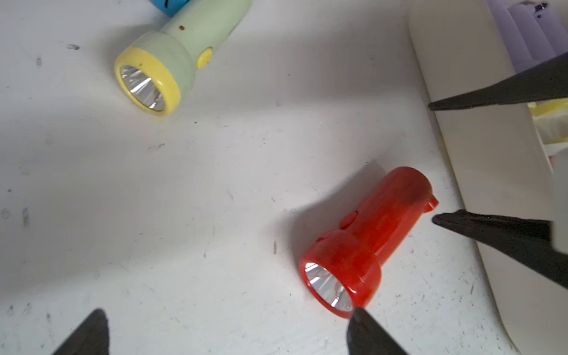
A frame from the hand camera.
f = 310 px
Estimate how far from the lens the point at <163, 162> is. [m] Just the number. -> 0.201
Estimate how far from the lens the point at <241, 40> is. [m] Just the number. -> 0.250
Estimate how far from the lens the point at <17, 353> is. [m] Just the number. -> 0.147
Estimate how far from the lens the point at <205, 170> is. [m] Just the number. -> 0.214
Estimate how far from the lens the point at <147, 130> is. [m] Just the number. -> 0.199
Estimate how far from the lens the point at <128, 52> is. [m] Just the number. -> 0.164
